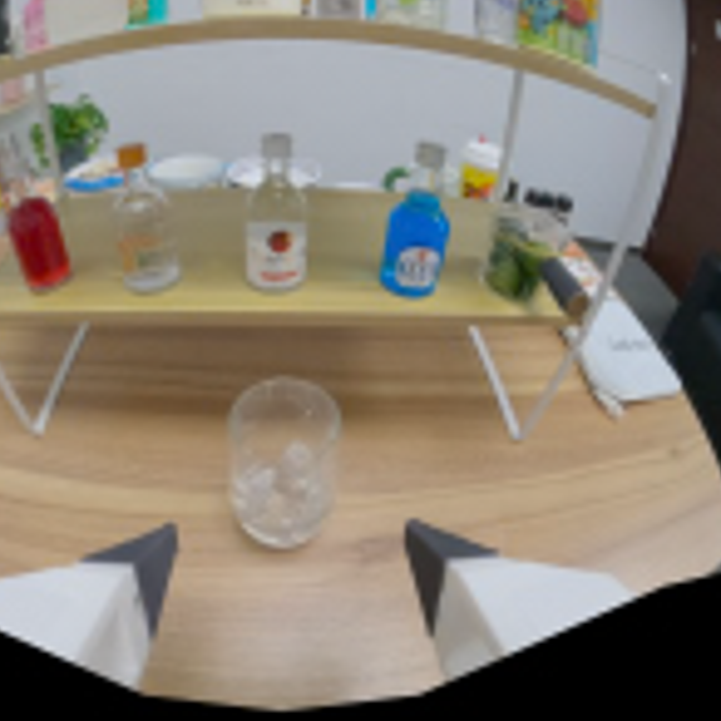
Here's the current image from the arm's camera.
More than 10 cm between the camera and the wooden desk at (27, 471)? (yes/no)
yes

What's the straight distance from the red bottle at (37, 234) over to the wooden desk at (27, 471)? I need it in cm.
22.8 cm

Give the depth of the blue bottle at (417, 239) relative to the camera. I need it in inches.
10.0 in

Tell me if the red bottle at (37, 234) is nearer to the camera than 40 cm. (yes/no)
yes

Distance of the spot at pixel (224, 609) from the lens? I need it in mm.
264 mm

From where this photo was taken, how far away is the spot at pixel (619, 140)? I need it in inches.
78.0 in

